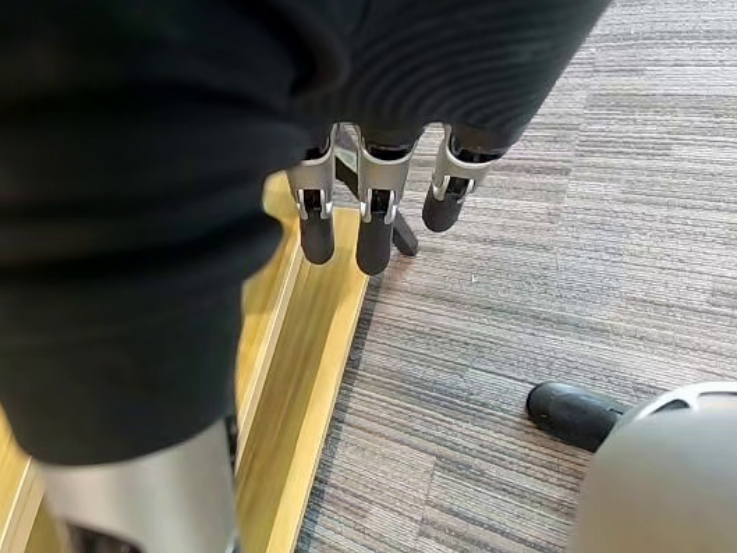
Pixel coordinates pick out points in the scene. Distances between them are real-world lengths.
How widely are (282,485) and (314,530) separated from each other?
0.135 metres

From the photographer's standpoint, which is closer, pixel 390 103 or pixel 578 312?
pixel 390 103

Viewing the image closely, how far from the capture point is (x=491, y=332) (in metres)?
0.571

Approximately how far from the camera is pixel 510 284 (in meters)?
0.576

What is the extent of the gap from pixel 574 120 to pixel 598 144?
48mm

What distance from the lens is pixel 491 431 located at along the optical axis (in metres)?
0.545

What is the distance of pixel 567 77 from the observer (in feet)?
2.014

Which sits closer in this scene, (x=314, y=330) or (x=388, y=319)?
(x=314, y=330)

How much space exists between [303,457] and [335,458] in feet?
0.345

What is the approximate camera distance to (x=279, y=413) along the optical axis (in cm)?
52.2

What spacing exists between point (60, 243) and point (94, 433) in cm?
2.4

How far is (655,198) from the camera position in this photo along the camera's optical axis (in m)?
0.544

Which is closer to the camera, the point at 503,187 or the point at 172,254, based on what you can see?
the point at 172,254

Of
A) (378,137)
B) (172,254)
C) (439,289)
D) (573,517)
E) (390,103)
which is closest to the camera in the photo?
(172,254)

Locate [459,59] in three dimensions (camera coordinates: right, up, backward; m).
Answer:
(0.013, 0.032, -0.062)

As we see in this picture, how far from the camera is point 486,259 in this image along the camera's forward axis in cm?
59.4

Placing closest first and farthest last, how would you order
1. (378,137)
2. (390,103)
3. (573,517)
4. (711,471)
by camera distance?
(390,103), (378,137), (711,471), (573,517)

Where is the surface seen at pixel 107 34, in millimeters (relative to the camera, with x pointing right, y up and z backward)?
(-22, 20, -33)

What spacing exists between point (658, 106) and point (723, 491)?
56.4cm

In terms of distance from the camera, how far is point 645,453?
19.0cm

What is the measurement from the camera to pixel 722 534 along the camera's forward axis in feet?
0.499

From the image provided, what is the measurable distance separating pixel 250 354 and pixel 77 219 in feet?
1.138

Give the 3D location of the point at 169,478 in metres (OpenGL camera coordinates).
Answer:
(-0.027, -0.027, -0.054)
